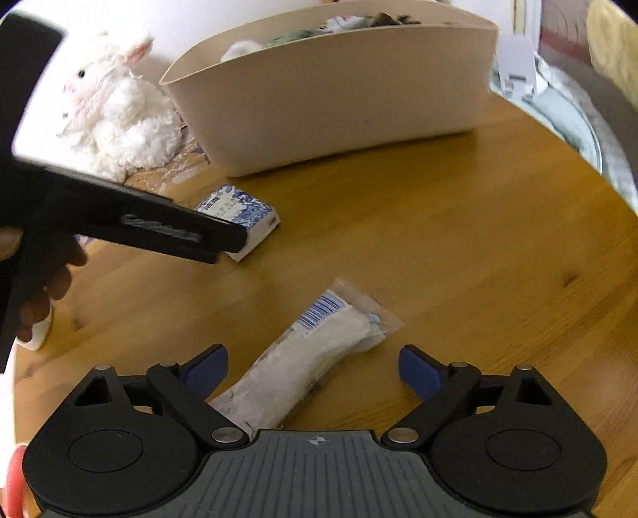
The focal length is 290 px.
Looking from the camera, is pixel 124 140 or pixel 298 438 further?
pixel 124 140

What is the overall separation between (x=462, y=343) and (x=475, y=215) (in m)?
0.107

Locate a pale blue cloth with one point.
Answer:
(566, 108)

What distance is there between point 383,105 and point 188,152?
27.3cm

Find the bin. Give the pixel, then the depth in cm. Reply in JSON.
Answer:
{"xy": [339, 100], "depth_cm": 19.3}

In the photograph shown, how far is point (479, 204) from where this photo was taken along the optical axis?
0.702 feet

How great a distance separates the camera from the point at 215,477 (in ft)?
0.143

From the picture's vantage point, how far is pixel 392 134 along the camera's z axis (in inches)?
8.98

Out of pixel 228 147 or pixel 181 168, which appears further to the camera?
pixel 181 168

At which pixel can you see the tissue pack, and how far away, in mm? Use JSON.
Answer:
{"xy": [239, 211], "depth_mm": 221}

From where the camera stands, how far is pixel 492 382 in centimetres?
8.0

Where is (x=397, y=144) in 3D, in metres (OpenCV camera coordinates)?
(0.080, -0.135, 0.269)

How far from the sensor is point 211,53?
27.2 centimetres

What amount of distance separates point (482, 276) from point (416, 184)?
0.331ft

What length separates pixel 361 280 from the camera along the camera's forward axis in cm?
20.2

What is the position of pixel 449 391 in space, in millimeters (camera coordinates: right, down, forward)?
(38, 32, 74)

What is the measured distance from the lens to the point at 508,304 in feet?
0.554

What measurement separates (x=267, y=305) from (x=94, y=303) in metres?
0.207

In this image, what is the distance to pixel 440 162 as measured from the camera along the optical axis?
24.6 centimetres

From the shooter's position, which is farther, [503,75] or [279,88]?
[503,75]
